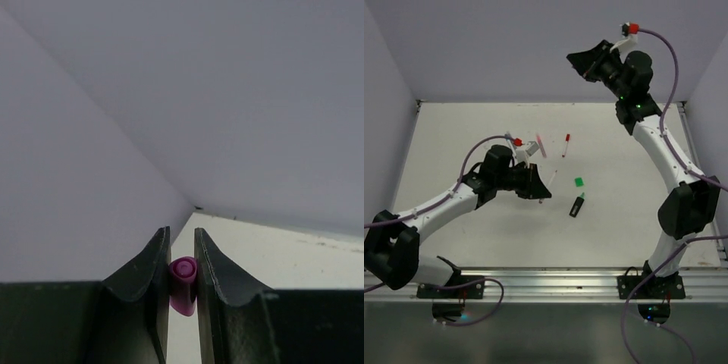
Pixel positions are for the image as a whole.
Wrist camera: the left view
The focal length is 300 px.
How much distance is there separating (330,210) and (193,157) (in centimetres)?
30.9

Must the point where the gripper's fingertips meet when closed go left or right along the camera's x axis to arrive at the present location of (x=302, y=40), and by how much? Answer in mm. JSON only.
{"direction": "right", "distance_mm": 129}

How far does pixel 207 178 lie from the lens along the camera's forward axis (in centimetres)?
74.2

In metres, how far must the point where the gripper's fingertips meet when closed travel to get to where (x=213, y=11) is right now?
0.305

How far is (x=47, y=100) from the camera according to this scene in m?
0.710

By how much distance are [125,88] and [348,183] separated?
0.454 meters

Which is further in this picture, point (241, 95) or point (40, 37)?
point (40, 37)

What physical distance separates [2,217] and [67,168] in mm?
181

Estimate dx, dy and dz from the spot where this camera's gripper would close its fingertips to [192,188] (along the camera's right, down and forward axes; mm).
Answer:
(31, -2, 698)

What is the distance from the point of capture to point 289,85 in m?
0.376

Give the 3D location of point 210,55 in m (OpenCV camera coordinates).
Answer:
(0.040, -0.174, 0.411)

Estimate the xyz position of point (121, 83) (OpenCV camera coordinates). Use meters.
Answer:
(-0.125, -0.202, 0.612)

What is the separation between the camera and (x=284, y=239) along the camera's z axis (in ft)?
2.057

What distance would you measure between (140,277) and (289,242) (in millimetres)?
589

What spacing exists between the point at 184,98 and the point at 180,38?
0.393 ft

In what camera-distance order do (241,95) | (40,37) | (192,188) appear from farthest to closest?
(192,188) → (40,37) → (241,95)

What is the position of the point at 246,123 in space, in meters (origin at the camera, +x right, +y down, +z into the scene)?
(0.105, -0.095, 0.485)

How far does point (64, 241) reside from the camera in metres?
0.745

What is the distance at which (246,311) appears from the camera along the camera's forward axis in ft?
0.131

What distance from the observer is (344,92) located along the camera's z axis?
33.9 cm

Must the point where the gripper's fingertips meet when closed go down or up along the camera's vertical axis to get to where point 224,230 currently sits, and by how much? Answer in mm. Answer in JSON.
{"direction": "down", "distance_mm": 103}

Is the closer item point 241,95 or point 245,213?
point 241,95

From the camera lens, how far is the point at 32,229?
70.2 cm

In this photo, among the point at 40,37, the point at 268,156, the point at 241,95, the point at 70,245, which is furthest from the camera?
the point at 70,245

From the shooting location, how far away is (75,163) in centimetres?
75.5

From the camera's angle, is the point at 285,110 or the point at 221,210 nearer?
the point at 285,110

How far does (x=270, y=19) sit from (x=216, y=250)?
0.302m
